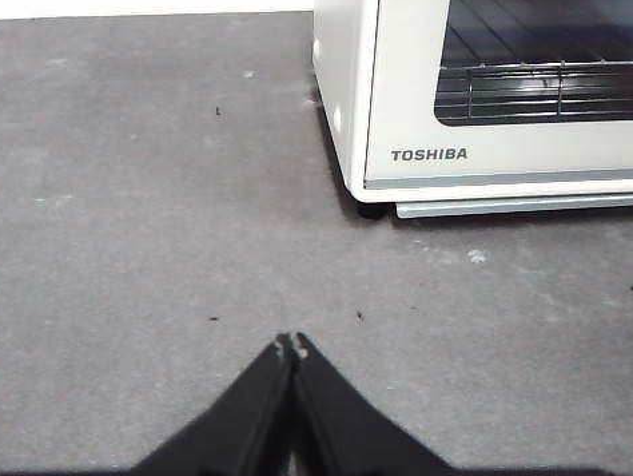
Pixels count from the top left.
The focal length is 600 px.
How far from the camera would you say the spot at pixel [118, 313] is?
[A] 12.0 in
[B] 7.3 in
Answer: A
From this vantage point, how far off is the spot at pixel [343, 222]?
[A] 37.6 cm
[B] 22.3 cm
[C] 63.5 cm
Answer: A
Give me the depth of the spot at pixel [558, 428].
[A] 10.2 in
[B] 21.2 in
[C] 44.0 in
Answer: A
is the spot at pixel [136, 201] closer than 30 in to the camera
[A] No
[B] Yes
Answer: B
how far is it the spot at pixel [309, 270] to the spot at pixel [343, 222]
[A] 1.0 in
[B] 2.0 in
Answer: B
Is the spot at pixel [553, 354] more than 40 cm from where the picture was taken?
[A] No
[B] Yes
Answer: A
